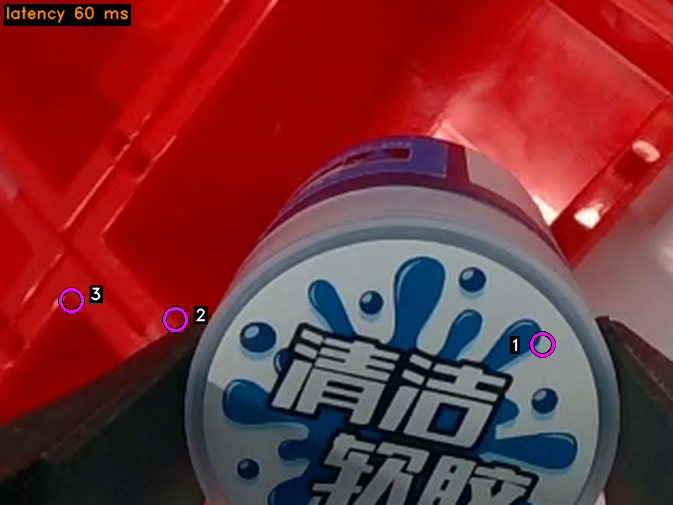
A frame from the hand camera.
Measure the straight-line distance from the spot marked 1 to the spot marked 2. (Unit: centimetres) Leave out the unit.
15.5
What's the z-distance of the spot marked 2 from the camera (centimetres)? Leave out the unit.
24.7
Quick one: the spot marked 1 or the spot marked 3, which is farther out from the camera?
spot marked 3
